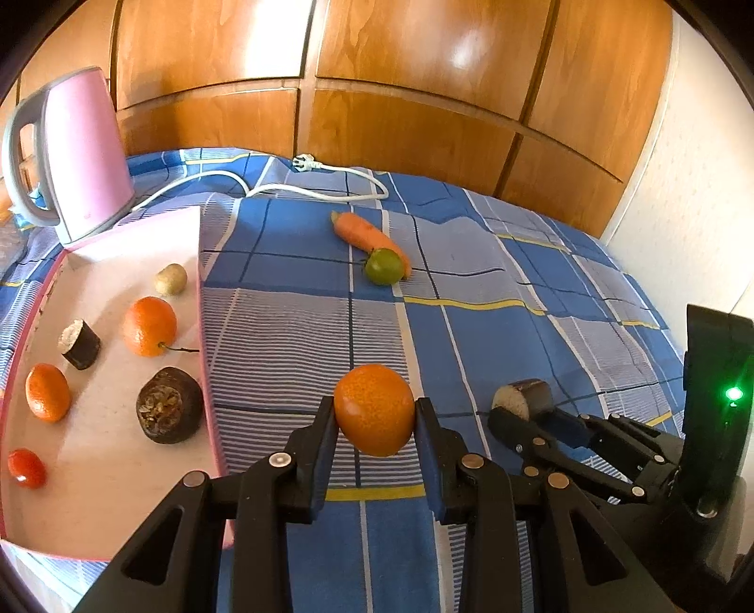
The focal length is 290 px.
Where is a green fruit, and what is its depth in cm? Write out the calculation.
Position in the image: (384, 267)
Edges: (364, 267), (404, 267)
Size in pixels = 404 - 364 = 40 px
Actual size ≈ 3.4 cm
Depth = focal length × actual size / size in pixels = 290 × 3.4 / 40 = 24.6 cm
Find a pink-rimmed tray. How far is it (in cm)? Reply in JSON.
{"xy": [176, 464], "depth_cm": 11.7}
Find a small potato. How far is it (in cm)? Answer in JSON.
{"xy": [171, 278], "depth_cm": 18.3}
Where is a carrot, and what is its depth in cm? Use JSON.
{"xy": [365, 234], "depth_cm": 27.2}
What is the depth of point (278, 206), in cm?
29.1
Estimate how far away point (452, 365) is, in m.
0.204
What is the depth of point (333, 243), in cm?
28.5
